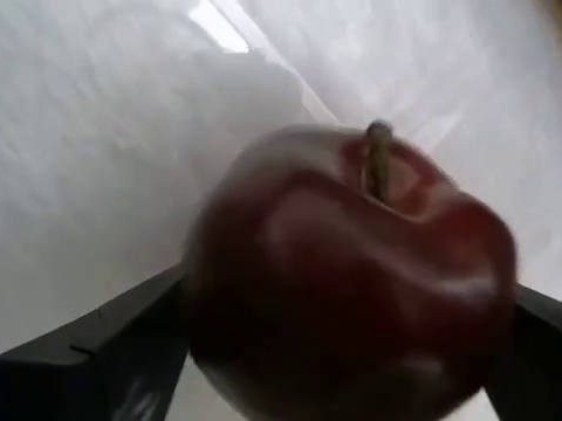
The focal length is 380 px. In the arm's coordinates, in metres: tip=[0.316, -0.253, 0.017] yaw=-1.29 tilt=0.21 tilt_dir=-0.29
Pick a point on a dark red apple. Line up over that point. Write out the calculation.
Dark red apple: at (353, 275)
Where the gripper would land: (323, 276)
Error right in the image ~ -0.004 m
Error up in the image ~ 0.016 m
Image right, in the arm's axes = (cos(yaw), sin(yaw)) = (cos(-1.29), sin(-1.29)) = (0.277, -0.961)
Image up, in the arm's axes = (-sin(yaw), cos(yaw)) = (0.961, 0.277)
Move = error right * image right + error up * image up = -0.004 * (0.277, -0.961) + 0.016 * (0.961, 0.277) = (0.014, 0.008) m
Goal = tip + move = (0.316, -0.253) + (0.014, 0.008) = (0.330, -0.245) m
Length of the move = sqrt(0.014**2 + 0.008**2) = 0.016 m
Lined up to begin with (within 0.02 m)? 0.016 < 0.02, so yes
